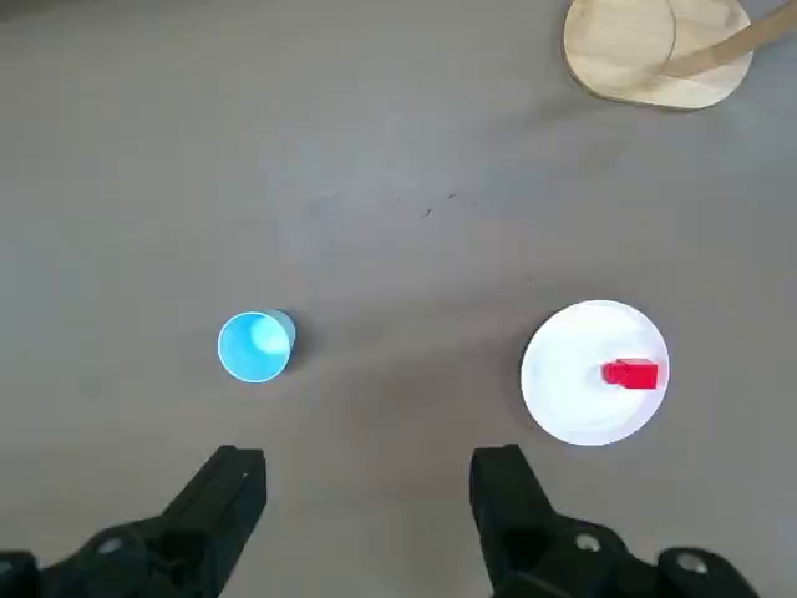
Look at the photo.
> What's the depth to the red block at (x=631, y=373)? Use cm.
57.4 centimetres or so.
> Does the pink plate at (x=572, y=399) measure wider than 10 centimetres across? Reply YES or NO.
YES
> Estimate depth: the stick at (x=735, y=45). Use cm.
I'd say 52.1 centimetres.
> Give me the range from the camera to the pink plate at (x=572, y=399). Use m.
About 0.599 metres from the camera.
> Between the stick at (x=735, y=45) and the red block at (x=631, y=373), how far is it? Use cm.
Roughly 37.9 centimetres.
